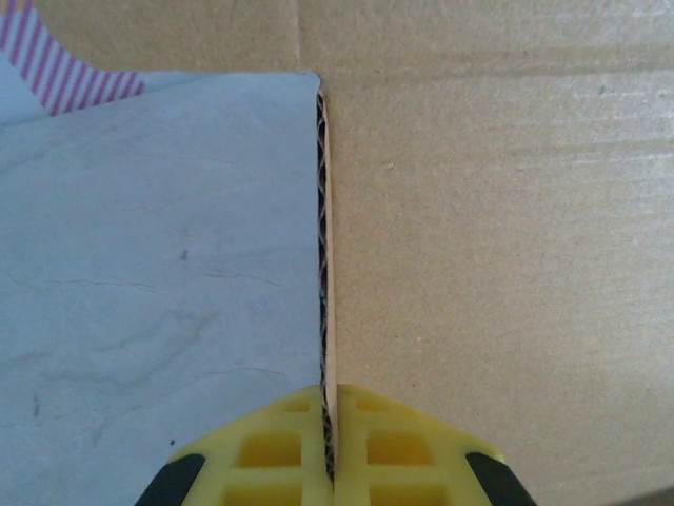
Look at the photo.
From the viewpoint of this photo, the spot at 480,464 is 6 centimeters away.
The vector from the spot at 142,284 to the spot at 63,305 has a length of 5 centimeters.
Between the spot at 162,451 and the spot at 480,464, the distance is 19 centimeters.
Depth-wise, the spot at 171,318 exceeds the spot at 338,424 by 17 centimeters.
